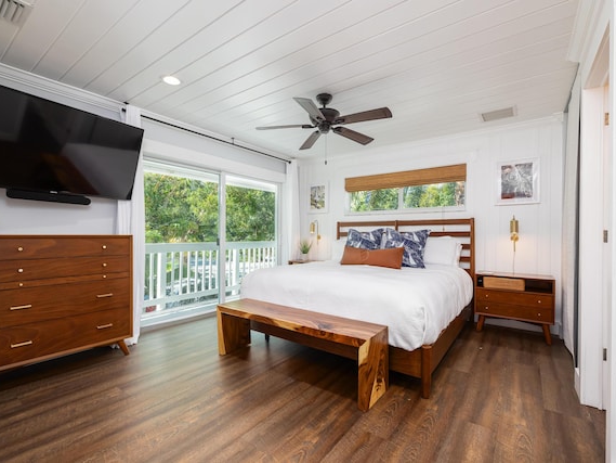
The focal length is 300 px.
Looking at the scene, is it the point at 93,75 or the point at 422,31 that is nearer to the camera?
the point at 422,31

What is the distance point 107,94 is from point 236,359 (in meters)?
2.82

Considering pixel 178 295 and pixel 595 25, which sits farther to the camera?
pixel 178 295

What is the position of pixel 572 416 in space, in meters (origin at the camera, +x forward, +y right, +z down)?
(1.77, 1.59, 1.11)

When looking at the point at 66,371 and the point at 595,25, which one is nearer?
the point at 595,25

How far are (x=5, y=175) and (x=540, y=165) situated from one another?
5118 mm

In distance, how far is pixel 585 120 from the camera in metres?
1.99

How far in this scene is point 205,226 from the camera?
4.29 metres

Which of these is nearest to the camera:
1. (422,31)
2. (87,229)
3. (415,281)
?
(422,31)

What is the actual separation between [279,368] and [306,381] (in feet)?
1.03

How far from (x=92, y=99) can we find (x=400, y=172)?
12.3ft

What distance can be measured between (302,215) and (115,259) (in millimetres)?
3254

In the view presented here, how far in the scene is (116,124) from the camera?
292cm

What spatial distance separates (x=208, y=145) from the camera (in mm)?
4116

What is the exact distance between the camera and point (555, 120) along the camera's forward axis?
3.27m

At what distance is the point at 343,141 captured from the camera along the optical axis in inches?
168

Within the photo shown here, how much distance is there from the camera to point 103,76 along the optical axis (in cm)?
267

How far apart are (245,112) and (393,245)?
2334 millimetres

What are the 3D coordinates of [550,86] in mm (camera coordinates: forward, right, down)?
(2622, 2157, -1287)

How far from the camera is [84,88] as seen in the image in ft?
9.53

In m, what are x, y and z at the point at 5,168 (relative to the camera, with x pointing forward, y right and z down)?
(2.41, -2.32, -0.48)

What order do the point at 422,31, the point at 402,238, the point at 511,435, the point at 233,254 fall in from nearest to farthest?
the point at 511,435 → the point at 422,31 → the point at 402,238 → the point at 233,254

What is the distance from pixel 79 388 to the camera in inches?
87.6
